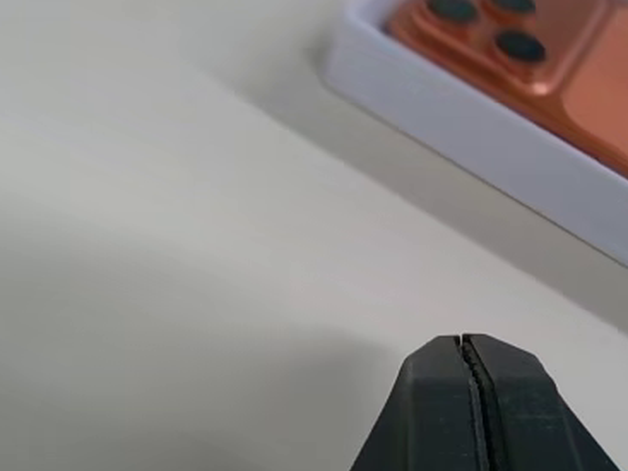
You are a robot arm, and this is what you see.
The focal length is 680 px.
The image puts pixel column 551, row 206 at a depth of 15.7 cm.
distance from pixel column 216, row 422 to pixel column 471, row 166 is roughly 8.8 cm
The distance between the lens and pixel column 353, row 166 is 15.7 cm.
